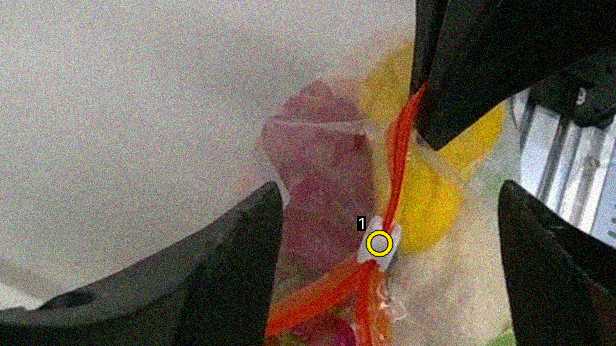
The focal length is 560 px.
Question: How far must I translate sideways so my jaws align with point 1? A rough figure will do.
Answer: Left by 2 mm

